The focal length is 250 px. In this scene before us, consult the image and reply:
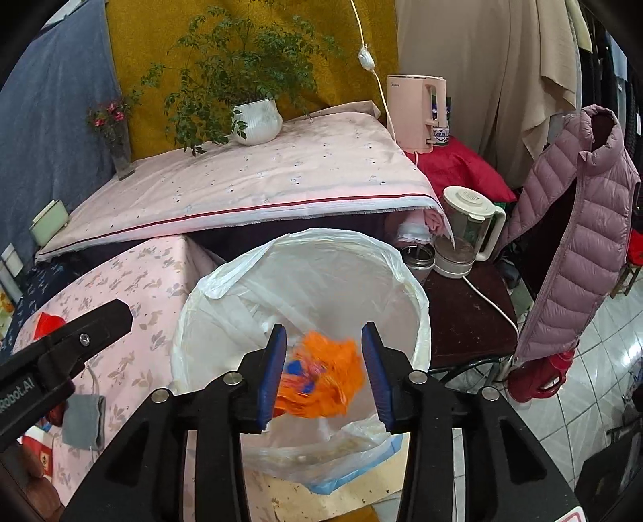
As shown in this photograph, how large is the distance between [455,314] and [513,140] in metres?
0.699

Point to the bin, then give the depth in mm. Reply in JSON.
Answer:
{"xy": [398, 262], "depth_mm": 250}

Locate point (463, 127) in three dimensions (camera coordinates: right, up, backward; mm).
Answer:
(568, 577, -772)

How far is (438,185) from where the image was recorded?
59.9cm

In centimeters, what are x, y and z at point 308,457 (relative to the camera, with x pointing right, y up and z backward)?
(-0.9, -12.4, -13.1)

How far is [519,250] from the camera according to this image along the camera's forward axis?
584mm

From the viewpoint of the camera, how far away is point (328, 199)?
35.1 cm

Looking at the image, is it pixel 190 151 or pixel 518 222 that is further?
pixel 190 151

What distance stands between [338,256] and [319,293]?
74mm

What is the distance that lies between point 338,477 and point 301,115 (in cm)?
103.0

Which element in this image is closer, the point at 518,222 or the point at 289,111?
the point at 518,222

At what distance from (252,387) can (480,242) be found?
2.109 ft

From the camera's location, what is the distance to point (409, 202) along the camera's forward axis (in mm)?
332

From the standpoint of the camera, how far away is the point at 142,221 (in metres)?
0.394

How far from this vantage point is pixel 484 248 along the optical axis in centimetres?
60.0

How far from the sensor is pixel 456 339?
48.5cm

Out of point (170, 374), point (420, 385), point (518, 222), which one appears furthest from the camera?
point (518, 222)

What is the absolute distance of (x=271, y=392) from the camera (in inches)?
3.18
